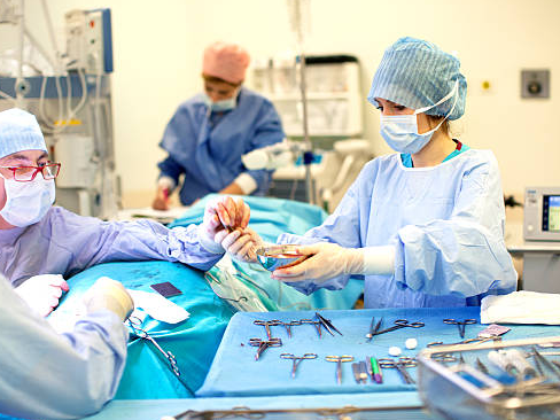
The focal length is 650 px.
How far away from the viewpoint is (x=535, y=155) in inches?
165

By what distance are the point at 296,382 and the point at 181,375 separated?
47 cm

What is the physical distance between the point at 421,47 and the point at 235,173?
197 centimetres

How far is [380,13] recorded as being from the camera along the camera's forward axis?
439 centimetres

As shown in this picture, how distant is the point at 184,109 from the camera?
3.61 meters

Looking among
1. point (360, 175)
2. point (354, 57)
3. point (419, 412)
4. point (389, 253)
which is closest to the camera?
point (419, 412)

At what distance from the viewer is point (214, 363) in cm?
140

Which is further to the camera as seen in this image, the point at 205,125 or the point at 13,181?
the point at 205,125

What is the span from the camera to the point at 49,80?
9.04 ft

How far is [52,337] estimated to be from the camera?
1.08 metres

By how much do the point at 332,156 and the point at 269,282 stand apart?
2057 mm

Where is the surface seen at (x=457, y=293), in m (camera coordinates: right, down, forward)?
(0.44, 0.21, 1.64)

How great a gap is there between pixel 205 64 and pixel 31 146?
1.78m

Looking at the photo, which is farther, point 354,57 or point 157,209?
point 354,57

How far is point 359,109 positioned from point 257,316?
289 cm

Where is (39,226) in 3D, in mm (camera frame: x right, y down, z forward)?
(-726, 50, 1943)

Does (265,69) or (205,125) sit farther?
(265,69)

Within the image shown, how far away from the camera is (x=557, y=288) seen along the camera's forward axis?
264 cm

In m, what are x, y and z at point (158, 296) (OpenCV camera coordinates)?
(-0.33, 0.24, 1.79)

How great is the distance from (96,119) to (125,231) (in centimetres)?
130

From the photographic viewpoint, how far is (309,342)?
4.96 feet

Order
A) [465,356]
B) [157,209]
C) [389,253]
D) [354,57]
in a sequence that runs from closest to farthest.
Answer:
[465,356], [389,253], [157,209], [354,57]

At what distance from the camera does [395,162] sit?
1916 mm
